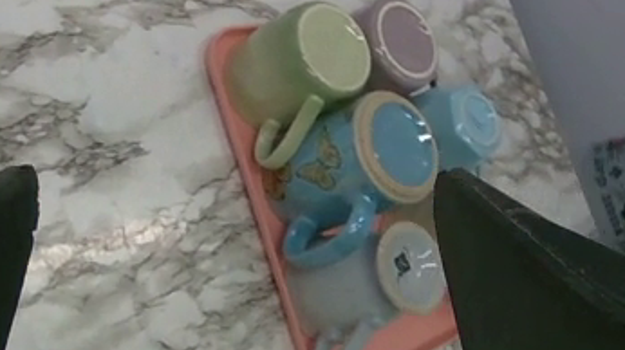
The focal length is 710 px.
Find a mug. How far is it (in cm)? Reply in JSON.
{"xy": [304, 62], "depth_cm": 51.3}
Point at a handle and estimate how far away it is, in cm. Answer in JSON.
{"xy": [327, 341], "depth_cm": 52.1}
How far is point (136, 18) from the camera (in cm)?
55.2
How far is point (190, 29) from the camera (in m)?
0.58
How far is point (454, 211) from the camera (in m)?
0.14
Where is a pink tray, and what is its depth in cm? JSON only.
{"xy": [412, 336], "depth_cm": 60.2}
